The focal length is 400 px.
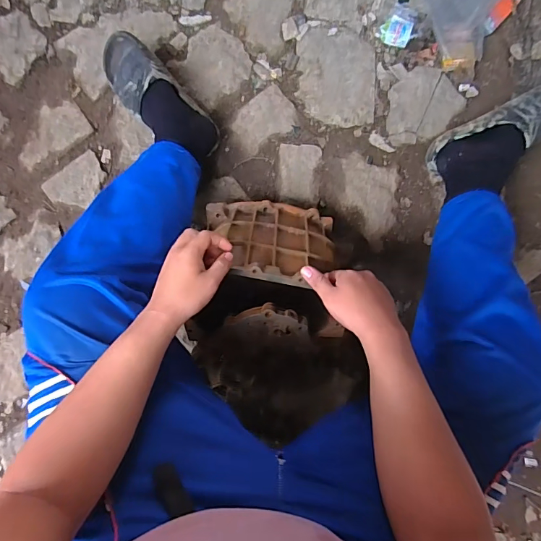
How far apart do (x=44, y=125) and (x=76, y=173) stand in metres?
0.144

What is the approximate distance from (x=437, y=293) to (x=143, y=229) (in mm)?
496

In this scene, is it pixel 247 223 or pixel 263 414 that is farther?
pixel 263 414

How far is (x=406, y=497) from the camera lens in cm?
42.9

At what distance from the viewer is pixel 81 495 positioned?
39.8cm

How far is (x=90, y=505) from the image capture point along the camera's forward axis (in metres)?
0.407

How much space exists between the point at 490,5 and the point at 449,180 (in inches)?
16.23

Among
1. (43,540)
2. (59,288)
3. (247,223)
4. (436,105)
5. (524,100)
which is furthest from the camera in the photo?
(436,105)

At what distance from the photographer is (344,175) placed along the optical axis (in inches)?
35.61

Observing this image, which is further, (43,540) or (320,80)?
(320,80)

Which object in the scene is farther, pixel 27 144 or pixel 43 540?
pixel 27 144

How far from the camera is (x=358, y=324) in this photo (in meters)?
0.515

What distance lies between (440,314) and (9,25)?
116.0cm

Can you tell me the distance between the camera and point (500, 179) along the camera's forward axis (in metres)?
0.795

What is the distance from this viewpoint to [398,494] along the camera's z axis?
1.434 feet

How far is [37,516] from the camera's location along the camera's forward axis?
1.183 ft

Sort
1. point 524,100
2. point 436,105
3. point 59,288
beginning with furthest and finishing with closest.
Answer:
point 436,105, point 524,100, point 59,288

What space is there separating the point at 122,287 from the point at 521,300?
1.954ft

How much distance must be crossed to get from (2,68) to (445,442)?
1201mm

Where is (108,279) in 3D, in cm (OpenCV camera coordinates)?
(-22.8, 1.5, 56.8)

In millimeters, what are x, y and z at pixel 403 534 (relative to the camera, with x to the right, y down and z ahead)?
(145, 289, 420)

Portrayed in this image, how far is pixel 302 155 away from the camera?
914mm

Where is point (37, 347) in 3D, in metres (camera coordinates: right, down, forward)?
(-0.299, 0.101, 0.513)
